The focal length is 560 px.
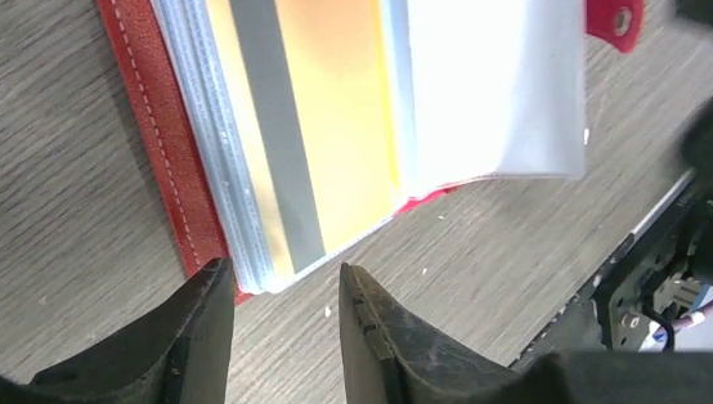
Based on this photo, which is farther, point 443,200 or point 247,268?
point 443,200

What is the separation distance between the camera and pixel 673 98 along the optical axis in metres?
0.327

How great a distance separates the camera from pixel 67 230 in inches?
5.29

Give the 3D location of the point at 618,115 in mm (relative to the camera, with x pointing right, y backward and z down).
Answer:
(130, -294, -44)

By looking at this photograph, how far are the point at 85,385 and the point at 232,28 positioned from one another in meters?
0.090

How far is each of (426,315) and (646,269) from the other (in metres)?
0.186

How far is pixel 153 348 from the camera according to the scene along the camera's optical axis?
83mm

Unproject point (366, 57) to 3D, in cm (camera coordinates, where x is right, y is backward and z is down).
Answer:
(0.2, -16.2, -4.2)

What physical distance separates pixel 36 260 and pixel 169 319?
0.060 m

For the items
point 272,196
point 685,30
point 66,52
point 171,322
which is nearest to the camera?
point 171,322

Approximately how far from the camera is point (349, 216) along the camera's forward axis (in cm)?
17.5

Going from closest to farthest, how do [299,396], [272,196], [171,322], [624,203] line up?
[171,322] < [272,196] < [299,396] < [624,203]

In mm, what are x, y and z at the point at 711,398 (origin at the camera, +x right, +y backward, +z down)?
(20, -35, 11)

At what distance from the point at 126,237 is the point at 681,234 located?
34.9 centimetres

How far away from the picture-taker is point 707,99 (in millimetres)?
354

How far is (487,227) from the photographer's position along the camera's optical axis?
253 millimetres

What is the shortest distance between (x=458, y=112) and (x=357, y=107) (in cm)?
4.4

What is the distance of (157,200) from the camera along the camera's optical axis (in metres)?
0.148

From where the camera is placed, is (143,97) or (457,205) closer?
(143,97)

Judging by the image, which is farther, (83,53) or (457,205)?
(457,205)

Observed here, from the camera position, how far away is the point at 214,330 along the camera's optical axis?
107mm

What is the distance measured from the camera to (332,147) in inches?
6.34

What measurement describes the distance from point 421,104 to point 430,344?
0.108 metres
